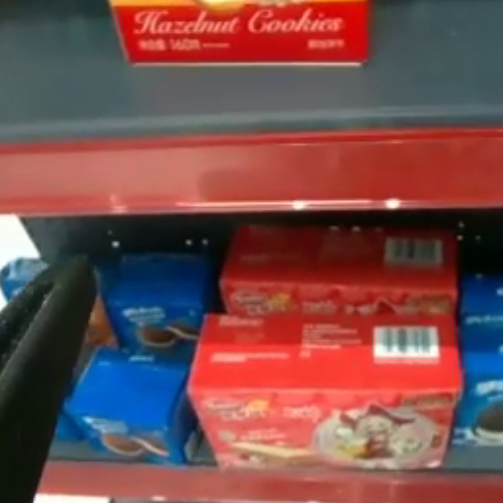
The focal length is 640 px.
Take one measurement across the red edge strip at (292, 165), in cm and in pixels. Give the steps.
Actual size ≈ 3.9 cm
Edges: (292, 133), (293, 208)
Apparent size = √((293 - 292)² + (208 - 133)²) = 75 px
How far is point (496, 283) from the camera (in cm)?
61.5
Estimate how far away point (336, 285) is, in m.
0.61
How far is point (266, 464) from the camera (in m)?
0.64
